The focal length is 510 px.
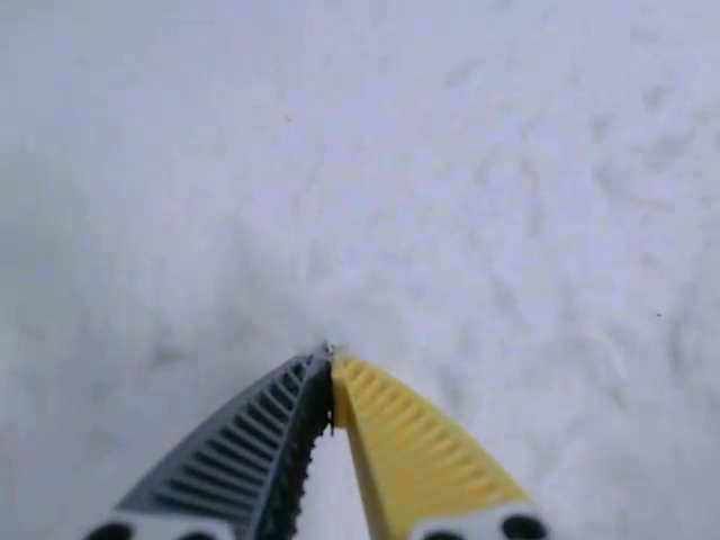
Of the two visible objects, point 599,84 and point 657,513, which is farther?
point 599,84

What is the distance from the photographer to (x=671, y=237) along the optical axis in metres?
0.160

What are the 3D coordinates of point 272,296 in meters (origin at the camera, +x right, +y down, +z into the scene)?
(-0.028, 0.008, 0.163)

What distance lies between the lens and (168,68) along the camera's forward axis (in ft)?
0.612

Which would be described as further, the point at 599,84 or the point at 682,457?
the point at 599,84

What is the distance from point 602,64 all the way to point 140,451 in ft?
0.646

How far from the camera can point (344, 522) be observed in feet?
0.479

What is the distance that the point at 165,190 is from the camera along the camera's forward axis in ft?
0.573

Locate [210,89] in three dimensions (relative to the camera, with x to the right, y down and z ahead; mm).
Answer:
(-53, -66, 183)

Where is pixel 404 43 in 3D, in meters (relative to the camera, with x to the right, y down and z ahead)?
(0.016, -0.082, 0.183)

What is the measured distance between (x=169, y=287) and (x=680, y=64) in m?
0.188

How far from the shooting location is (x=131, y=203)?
0.174 meters

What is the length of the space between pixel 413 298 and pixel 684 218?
89mm

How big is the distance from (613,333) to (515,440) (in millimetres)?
44

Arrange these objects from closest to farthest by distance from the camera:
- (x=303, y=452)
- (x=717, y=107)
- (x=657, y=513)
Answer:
(x=303, y=452) < (x=657, y=513) < (x=717, y=107)

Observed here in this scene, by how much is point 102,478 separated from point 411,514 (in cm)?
11.5

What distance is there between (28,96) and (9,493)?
5.41 inches

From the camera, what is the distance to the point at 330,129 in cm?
17.6

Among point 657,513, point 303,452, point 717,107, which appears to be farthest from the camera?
point 717,107

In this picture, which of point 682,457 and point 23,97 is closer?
point 682,457

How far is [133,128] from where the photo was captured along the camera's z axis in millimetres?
181

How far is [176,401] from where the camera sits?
15.7 centimetres

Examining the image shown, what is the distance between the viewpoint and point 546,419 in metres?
0.149
